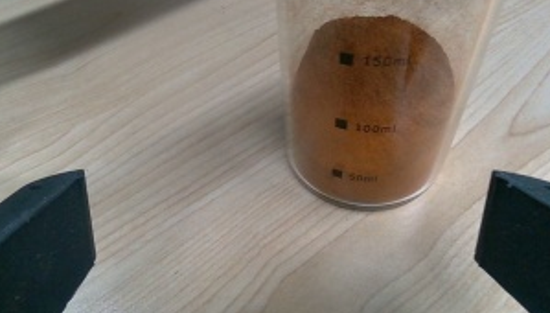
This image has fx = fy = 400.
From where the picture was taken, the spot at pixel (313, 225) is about 7.1 inches away.
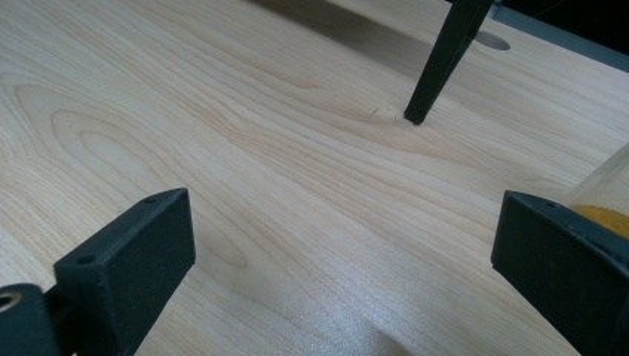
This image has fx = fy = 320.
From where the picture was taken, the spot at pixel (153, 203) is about 3.1 inches away.
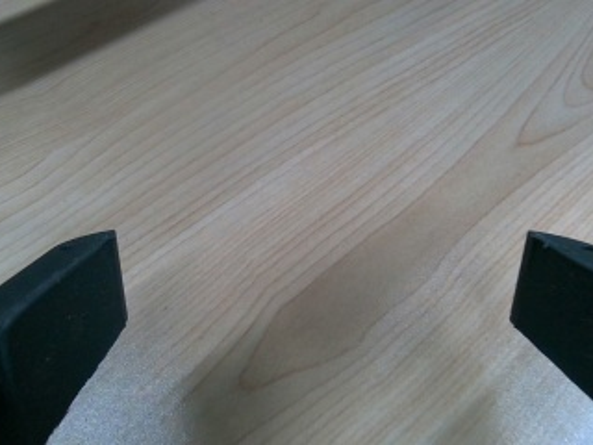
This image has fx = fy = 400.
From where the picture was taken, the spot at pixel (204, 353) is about 6.1 inches away.
